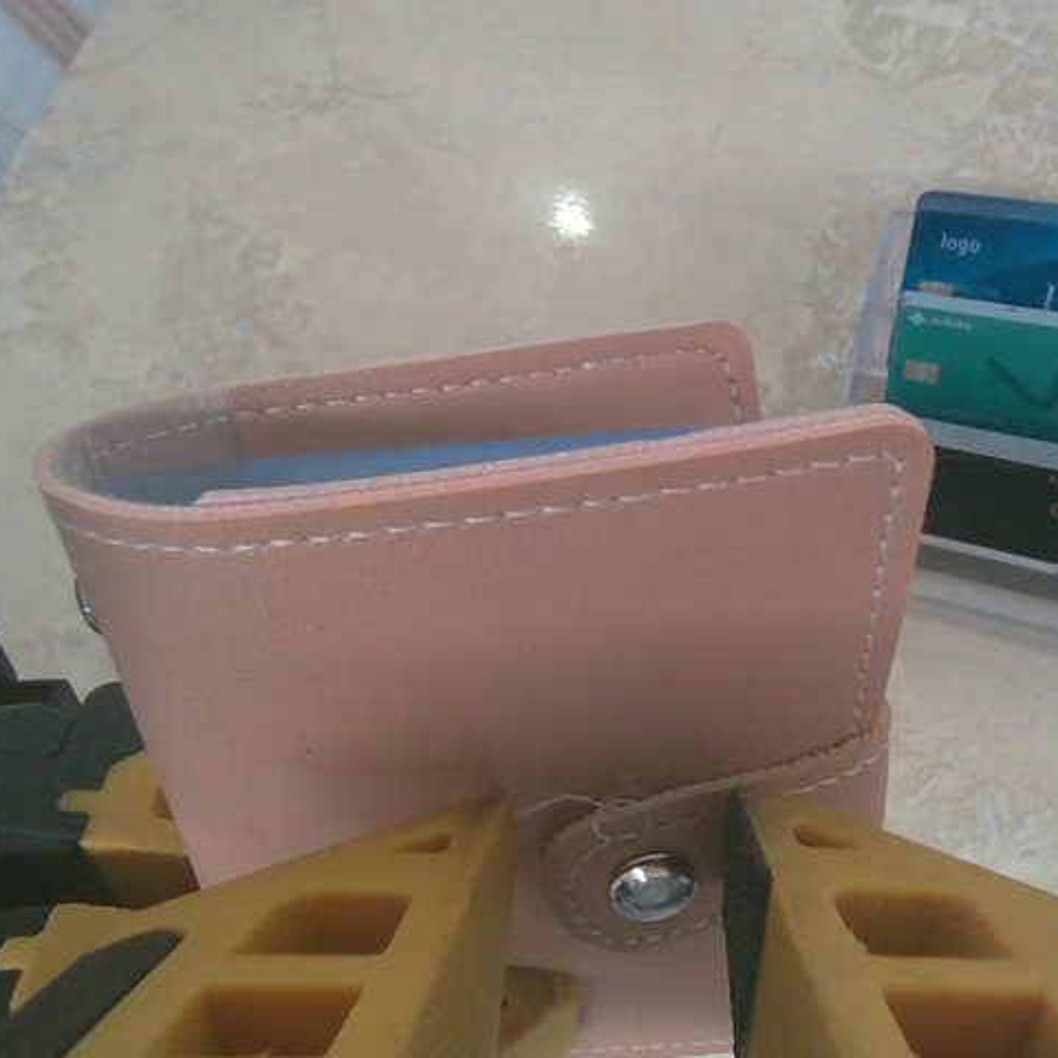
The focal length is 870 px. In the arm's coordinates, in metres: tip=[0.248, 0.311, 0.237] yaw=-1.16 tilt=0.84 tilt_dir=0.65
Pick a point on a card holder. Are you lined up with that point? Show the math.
Card holder: pixel (611, 638)
Spot straight below the gripper: (624, 836)
Offset right in the picture ~ 0.005 m
Offset up in the picture ~ 0.016 m
Picture right, in the arm's axes = (cos(yaw), sin(yaw)) = (cos(-1.16), sin(-1.16)) = (0.399, -0.917)
Picture up, in the arm's axes = (-sin(yaw), cos(yaw)) = (0.917, 0.399)
Move = offset right * picture right + offset up * picture up = 0.005 * (0.399, -0.917) + 0.016 * (0.917, 0.399) = (0.017, 0.002) m
Target = tip + move = (0.248, 0.311) + (0.017, 0.002) = (0.265, 0.313) m
Length of the move = sqrt(0.017**2 + 0.002**2) = 0.017 m
Lined up (within 0.02 m)? 0.017 < 0.02, so yes
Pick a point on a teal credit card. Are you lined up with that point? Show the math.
Teal credit card: pixel (1028, 373)
Spot straight below the gripper: (624, 836)
Offset right in the picture ~ 0.085 m
Offset up in the picture ~ 0.136 m
Picture right, in the arm's axes = (cos(yaw), sin(yaw)) = (cos(-1.16), sin(-1.16)) = (0.399, -0.917)
Picture up, in the arm's axes = (-sin(yaw), cos(yaw)) = (0.917, 0.399)
Move = offset right * picture right + offset up * picture up = 0.085 * (0.399, -0.917) + 0.136 * (0.917, 0.399) = (0.159, -0.024) m
Target = tip + move = (0.248, 0.311) + (0.159, -0.024) = (0.407, 0.287) m
Length of the move = sqrt(0.159**2 + (-0.024)**2) = 0.161 m
Lined up (within 0.02 m)? 0.161 >= 0.02, so no
